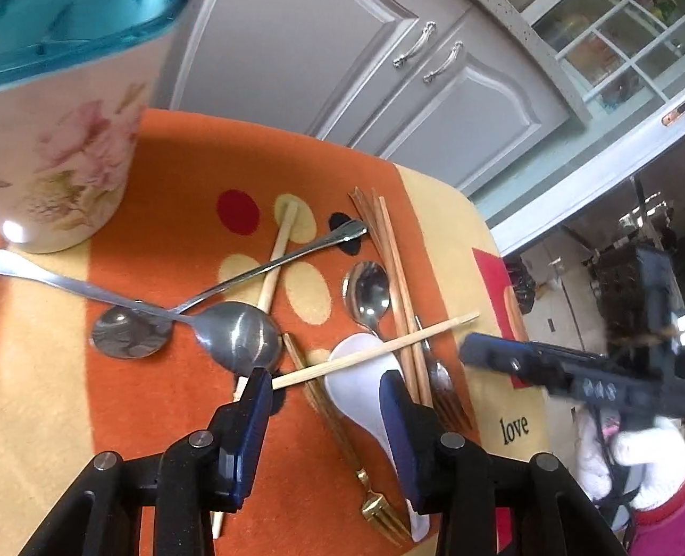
In camera coordinates, point 125,102 has a depth of 87 mm.
The camera is separated from point 61,261 by 124 mm.
The distance between the camera and point 547,464 comes out to 62 mm.
